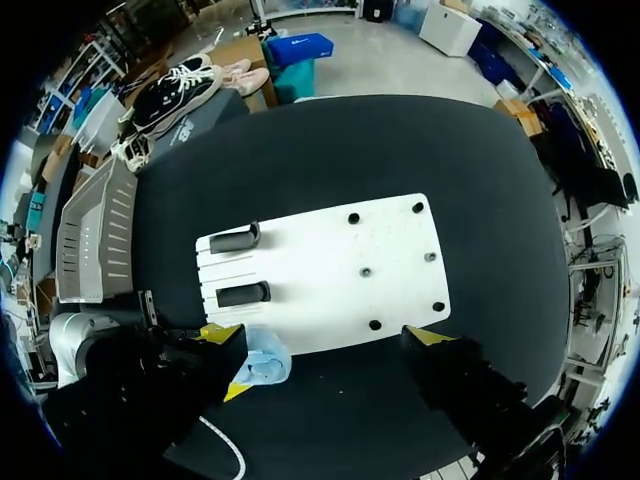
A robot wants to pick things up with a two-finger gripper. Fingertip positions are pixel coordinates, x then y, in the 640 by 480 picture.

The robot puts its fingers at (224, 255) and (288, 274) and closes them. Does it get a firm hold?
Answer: No

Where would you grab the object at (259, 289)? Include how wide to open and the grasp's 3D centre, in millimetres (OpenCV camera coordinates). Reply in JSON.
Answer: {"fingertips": [[245, 274], [252, 312]], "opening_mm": 42, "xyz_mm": [-84, 47, 221]}

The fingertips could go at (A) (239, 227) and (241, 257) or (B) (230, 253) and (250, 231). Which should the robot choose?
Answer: A

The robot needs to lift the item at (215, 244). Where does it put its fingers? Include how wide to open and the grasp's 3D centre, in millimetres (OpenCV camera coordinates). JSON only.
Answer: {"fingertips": [[239, 224], [243, 260]], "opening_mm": 43, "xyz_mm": [-95, -10, 229]}

